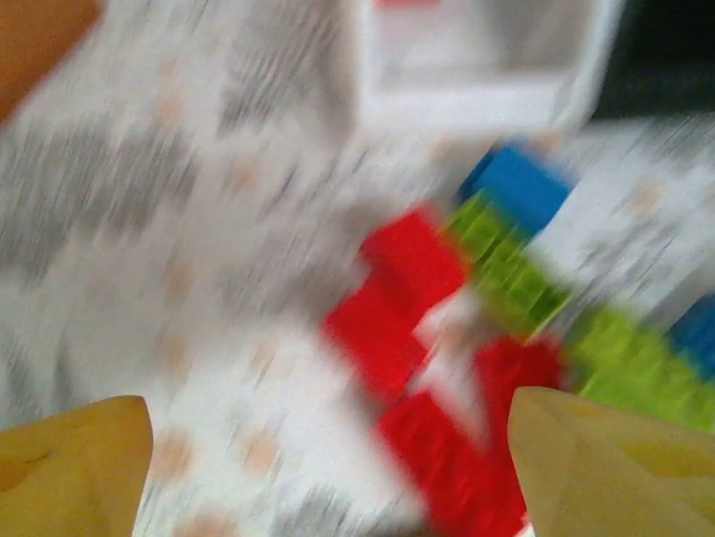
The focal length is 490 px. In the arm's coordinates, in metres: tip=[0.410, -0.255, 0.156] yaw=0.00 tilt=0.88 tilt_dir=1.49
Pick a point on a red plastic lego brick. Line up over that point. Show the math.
Red plastic lego brick: pixel (364, 325)
Going straight down, the gripper lands at: (302, 440)
Offset right in the image ≈ 0.024 m
Offset up in the image ≈ 0.042 m
Image right, in the arm's axes = (cos(yaw), sin(yaw)) = (cos(0.00), sin(0.00)) = (1.000, 0.000)
Image up, in the arm's axes = (-sin(yaw), cos(yaw)) = (0.000, 1.000)
Move = offset right × image right + offset up × image up = 0.024 × (1.000, 0.000) + 0.042 × (0.000, 1.000) = (0.024, 0.042) m
Goal = tip + move = (0.410, -0.255) + (0.024, 0.042) = (0.434, -0.213) m
Length of the move = √(0.024² + 0.042²) = 0.048 m
Already lined up (within 0.02 m)? 0.048 ≥ 0.02, so no
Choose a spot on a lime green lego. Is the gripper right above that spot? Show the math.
Lime green lego: pixel (520, 297)
Going straight down, the gripper lands at: (302, 440)
Offset right in the image ≈ 0.099 m
Offset up in the image ≈ 0.059 m
Image right, in the arm's axes = (cos(yaw), sin(yaw)) = (cos(0.00), sin(0.00)) = (1.000, 0.000)
Image up, in the arm's axes = (-sin(yaw), cos(yaw)) = (0.000, 1.000)
Move = offset right × image right + offset up × image up = 0.099 × (1.000, 0.000) + 0.059 × (0.000, 1.000) = (0.099, 0.059) m
Goal = tip + move = (0.410, -0.255) + (0.099, 0.059) = (0.509, -0.196) m
Length of the move = √(0.099² + 0.059²) = 0.115 m
Lined up (within 0.02 m)? 0.115 ≥ 0.02, so no
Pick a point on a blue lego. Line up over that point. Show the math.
Blue lego: pixel (525, 191)
Going straight down, the gripper lands at: (302, 440)
Offset right in the image ≈ 0.103 m
Offset up in the image ≈ 0.106 m
Image right, in the arm's axes = (cos(yaw), sin(yaw)) = (cos(0.00), sin(0.00)) = (1.000, 0.000)
Image up, in the arm's axes = (-sin(yaw), cos(yaw)) = (0.000, 1.000)
Move = offset right × image right + offset up × image up = 0.103 × (1.000, 0.000) + 0.106 × (0.000, 1.000) = (0.103, 0.106) m
Goal = tip + move = (0.410, -0.255) + (0.103, 0.106) = (0.513, -0.149) m
Length of the move = √(0.103² + 0.106²) = 0.148 m
Already lined up (within 0.02 m)? 0.148 ≥ 0.02, so no
